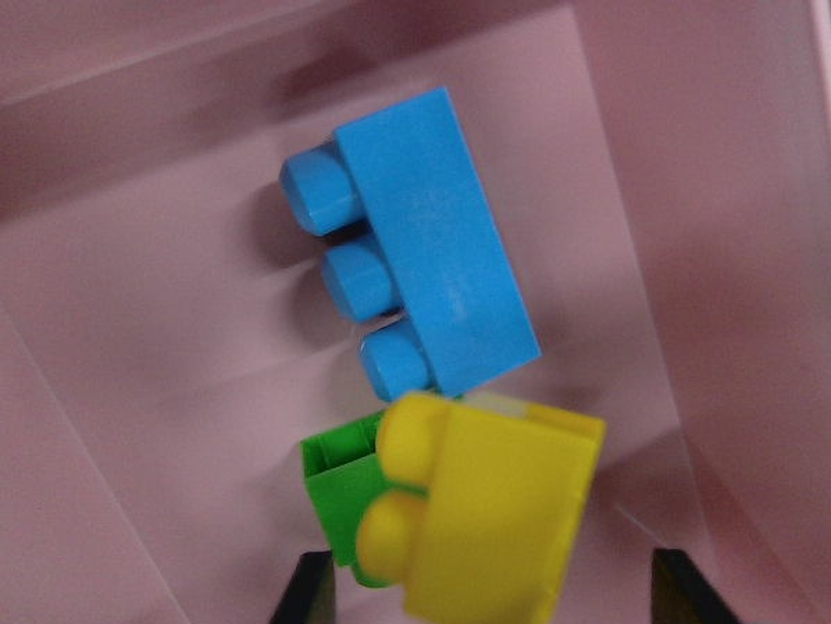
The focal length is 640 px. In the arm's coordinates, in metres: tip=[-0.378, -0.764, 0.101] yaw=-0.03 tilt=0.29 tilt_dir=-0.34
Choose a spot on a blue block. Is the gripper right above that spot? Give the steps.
Blue block: pixel (396, 170)
Going straight down, the gripper lands at: (498, 567)
Offset right in the image ≈ -0.009 m
Offset up in the image ≈ 0.099 m
Image right, in the arm's axes = (cos(yaw), sin(yaw)) = (cos(-0.03), sin(-0.03)) = (1.000, -0.030)
Image up, in the arm's axes = (-sin(yaw), cos(yaw)) = (0.030, 1.000)
Move = offset right × image right + offset up × image up = -0.009 × (1.000, -0.030) + 0.099 × (0.030, 1.000) = (-0.006, 0.099) m
New position = tip + move = (-0.378, -0.764) + (-0.006, 0.099) = (-0.384, -0.665) m
Length of the move = √((-0.006)² + 0.099²) = 0.099 m
Lined up (within 0.02 m)? 0.099 ≥ 0.02, so no
